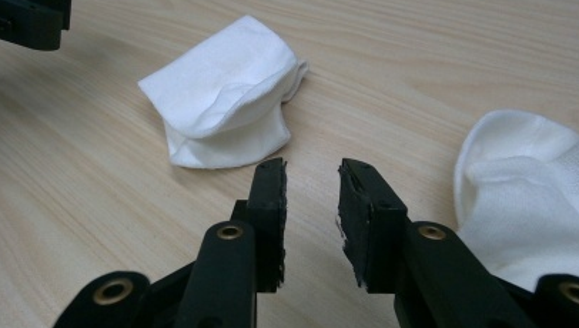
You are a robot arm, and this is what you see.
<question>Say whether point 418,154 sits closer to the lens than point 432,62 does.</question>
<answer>Yes.</answer>
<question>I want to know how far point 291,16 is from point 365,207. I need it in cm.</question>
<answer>About 19.6 cm.</answer>
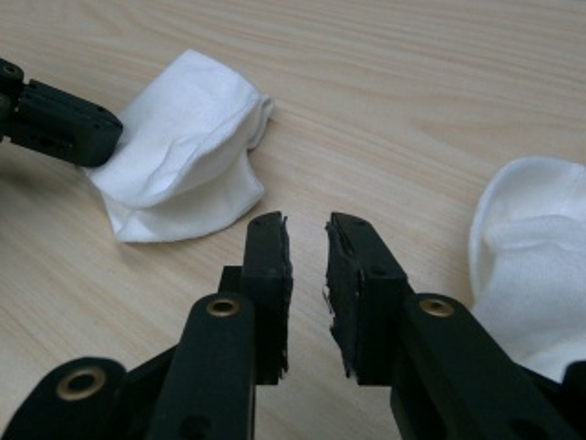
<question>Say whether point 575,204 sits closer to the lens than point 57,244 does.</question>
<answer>Yes.</answer>
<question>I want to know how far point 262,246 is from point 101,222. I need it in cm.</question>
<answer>About 11.7 cm.</answer>
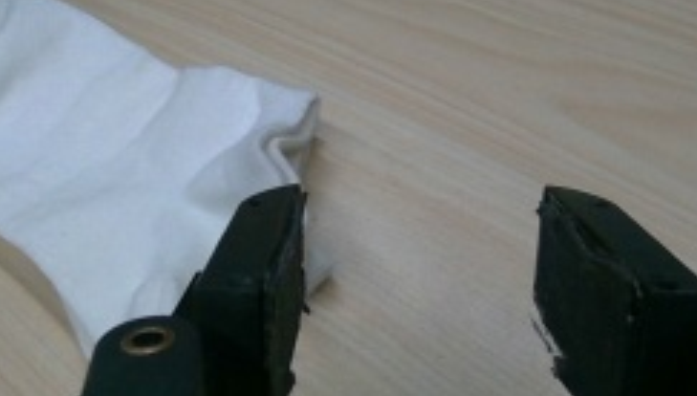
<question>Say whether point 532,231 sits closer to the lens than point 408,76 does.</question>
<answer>Yes.</answer>
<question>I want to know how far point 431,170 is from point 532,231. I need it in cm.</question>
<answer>About 3.5 cm.</answer>
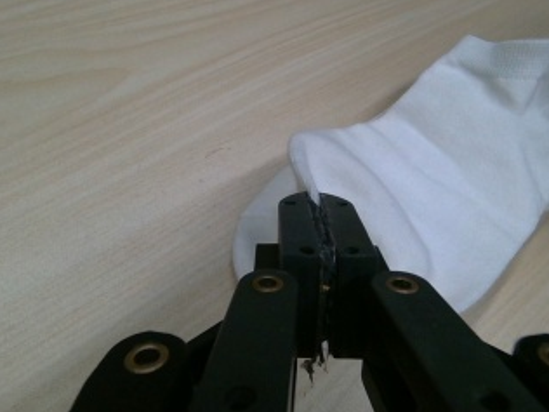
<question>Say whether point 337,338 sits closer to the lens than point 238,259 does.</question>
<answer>Yes.</answer>
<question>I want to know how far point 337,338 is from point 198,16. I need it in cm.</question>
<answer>About 19.0 cm.</answer>
